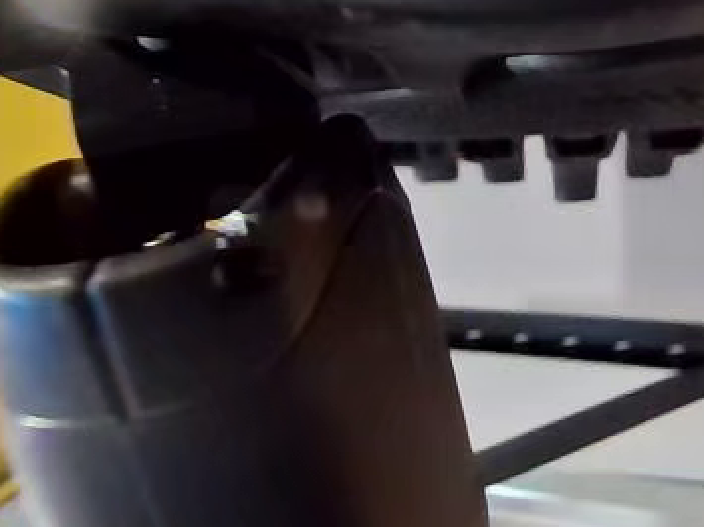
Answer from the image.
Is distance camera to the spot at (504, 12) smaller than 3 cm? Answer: no
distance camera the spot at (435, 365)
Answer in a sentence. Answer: It's roughly 8 cm from the lens.
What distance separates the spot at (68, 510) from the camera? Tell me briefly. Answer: 6 cm, roughly.
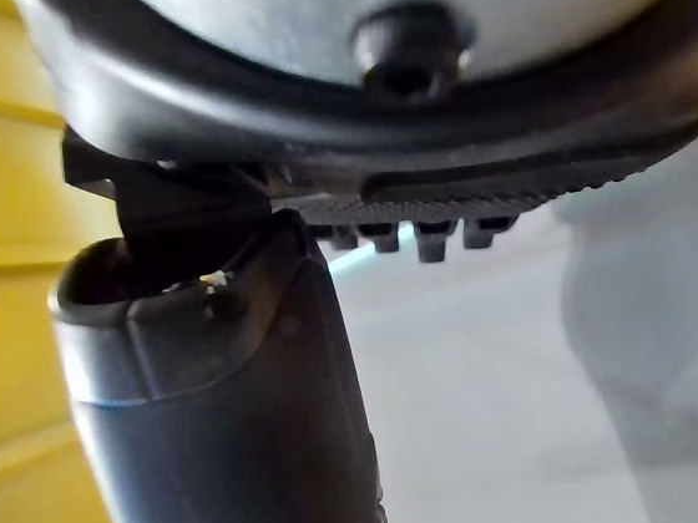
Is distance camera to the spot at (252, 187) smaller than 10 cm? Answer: yes
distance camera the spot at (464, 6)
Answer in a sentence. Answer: It's roughly 5 cm from the lens.
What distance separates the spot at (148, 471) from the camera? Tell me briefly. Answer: 6 cm, roughly.
